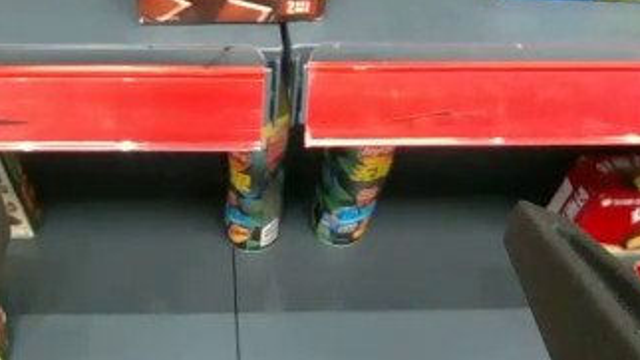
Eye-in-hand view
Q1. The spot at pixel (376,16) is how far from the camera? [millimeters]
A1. The camera is 338 mm from the spot at pixel (376,16).

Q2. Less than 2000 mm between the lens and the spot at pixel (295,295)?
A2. Yes

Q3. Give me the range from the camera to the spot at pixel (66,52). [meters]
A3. 0.300 m.

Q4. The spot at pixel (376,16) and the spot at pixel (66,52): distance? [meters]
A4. I get 0.153 m.

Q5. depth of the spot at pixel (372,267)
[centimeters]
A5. About 70.1 cm from the camera.

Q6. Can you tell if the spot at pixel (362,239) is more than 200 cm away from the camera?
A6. No

